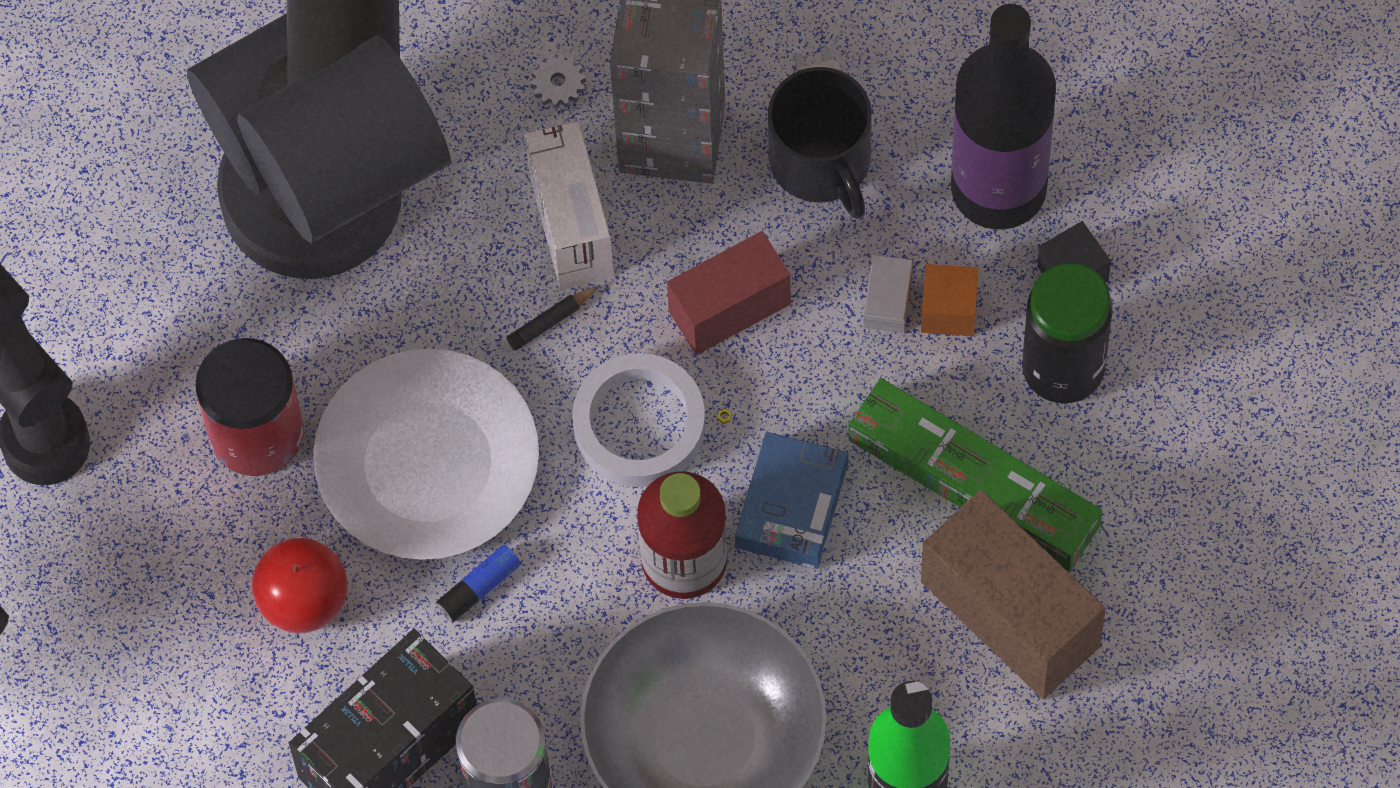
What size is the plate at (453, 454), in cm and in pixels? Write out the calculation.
Actual size ≈ 17.4 cm
Edge pixels: (313, 454), (538, 454)
Size in pixels = 538 - 313 = 225 px
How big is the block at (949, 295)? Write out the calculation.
Actual size ≈ 5.3 cm
Edge pixels: (947, 334), (951, 266)
Size in pixels = √((951 - 947)² + (334 - 266)²) = 68 px
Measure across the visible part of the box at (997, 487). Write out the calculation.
Actual size ≈ 20.6 cm
Edge pixels: (860, 406), (1088, 542)
Size in pixels = √((1088 - 860)² + (542 - 406)²) = 265 px
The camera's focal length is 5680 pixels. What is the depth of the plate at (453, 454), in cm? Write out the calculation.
Distance = focal length · actual size / size in pixels = 5680 · 17.4 / 225 = 439.3 cm
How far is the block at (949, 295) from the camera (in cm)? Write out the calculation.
Distance = focal length · actual size / size in pixels = 5680 · 5.3 / 68 = 442.7 cm
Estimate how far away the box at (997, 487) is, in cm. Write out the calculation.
Distance = focal length · actual size / size in pixels = 5680 · 20.6 / 265 = 441.5 cm
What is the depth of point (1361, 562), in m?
4.358
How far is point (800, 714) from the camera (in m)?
4.296
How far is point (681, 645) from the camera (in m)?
4.322
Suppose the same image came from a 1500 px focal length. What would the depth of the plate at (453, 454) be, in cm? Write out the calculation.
Distance = focal length · actual size / size in pixels = 1500 · 17.4 / 225 = 116.0 cm
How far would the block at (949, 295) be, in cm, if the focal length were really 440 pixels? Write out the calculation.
Distance = focal length · actual size / size in pixels = 440 · 5.3 / 68 = 34.3 cm
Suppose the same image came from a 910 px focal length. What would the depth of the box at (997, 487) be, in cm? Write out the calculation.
Distance = focal length · actual size / size in pixels = 910 · 20.6 / 265 = 70.7 cm
